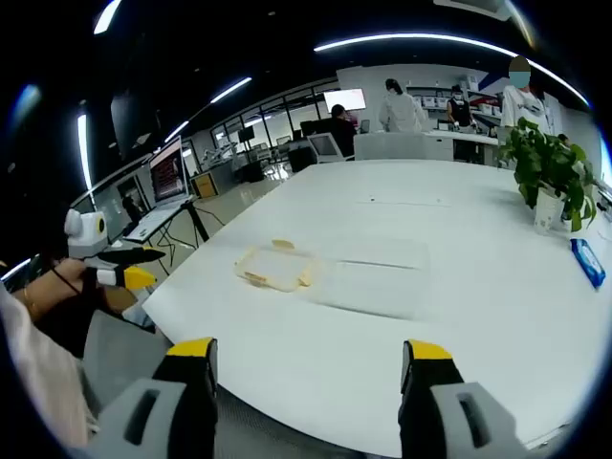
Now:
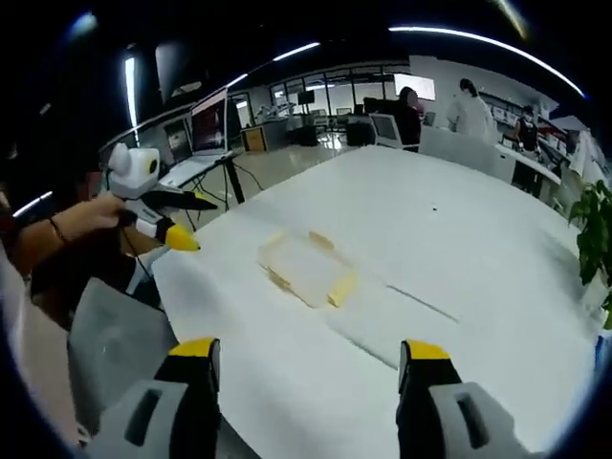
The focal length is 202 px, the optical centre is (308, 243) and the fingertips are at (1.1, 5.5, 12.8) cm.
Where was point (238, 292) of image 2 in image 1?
[224, 298]
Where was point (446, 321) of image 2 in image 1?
[406, 273]
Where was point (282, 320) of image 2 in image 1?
[266, 307]
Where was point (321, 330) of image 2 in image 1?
[299, 305]
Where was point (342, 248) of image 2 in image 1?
[302, 245]
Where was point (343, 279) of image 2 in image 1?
[308, 266]
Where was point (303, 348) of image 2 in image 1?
[289, 321]
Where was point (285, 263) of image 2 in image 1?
[258, 268]
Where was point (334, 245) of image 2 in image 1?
[294, 245]
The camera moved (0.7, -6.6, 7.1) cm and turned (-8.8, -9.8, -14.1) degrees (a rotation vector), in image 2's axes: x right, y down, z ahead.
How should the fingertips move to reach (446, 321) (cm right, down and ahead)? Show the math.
Match in image 1: (406, 273)
Lens distortion: too large to triangulate
Depth ≈ 22.2 cm
Right of the camera ≈ 19.6 cm
Down from the camera ≈ 11.2 cm
Offset = (right, down, depth) - fingertips = (19.6, 11.2, 22.2) - (1.1, 5.5, 12.8) = (18.5, 5.7, 9.4) cm
If I closed now, would that point be between the fingertips? no
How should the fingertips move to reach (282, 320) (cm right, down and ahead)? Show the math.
Match in image 1: (266, 307)
Lens distortion: small
Corrected for the turn = (266, 307) rotated by (8.8, 9.8, 14.1) degrees = (292, 266)
Parallax in y = 266 - 320 = -54 px
Pixels from centre = 266 - 243 = 23 px
Depth = (focal length * move down - pixels from centre * move ahead) / parallax = (202 * (-6.6) - 23 * 7.1) / (-54) = (-1333.2 - 163.3) / (-54) = -1496.5 / (-54) = 27.7 cm
Right of the camera ≈ -3.7 cm
Down from the camera ≈ 11.2 cm
Offset = (right, down, depth) - fingertips = (-3.7, 11.2, 27.7) - (1.1, 5.5, 12.8) = (-4.8, 5.7, 14.9) cm
If I closed now, would that point be between the fingertips? no
